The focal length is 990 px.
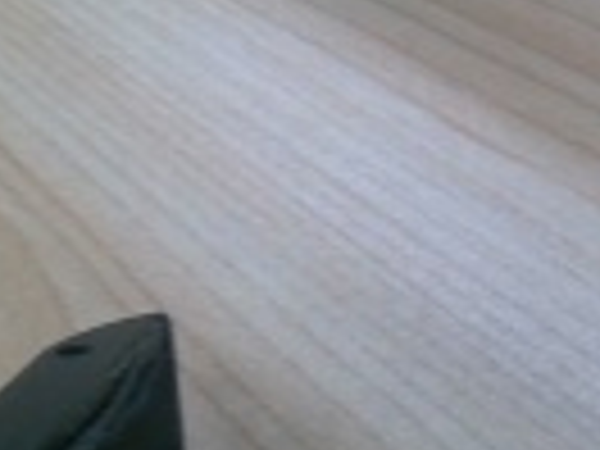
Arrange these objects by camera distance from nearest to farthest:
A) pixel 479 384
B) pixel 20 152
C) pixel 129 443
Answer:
pixel 129 443, pixel 479 384, pixel 20 152

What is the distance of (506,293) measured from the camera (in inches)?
4.47

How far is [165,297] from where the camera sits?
0.120 m

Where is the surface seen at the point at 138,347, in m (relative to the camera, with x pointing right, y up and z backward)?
(-0.013, -0.010, -0.085)

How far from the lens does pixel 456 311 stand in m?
0.113

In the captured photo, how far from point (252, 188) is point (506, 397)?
0.137ft

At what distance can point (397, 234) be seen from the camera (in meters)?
0.120

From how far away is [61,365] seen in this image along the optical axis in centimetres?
8.3

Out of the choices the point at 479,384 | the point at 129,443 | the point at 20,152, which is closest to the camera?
the point at 129,443

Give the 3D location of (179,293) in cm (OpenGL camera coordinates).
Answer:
(-1.4, -0.8, -12.0)

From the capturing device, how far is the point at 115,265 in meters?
0.123

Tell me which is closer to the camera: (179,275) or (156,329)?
(156,329)

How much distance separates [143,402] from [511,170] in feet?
0.199

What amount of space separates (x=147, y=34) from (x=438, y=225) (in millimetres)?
51

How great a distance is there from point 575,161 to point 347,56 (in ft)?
0.112

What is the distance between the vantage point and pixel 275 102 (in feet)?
0.437

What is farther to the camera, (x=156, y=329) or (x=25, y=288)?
(x=25, y=288)

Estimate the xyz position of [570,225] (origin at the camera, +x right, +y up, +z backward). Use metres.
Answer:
(0.033, 0.000, -0.117)

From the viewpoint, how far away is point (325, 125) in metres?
0.130

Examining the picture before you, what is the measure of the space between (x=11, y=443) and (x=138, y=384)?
0.013m

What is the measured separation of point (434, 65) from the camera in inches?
5.23

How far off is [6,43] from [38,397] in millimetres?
80
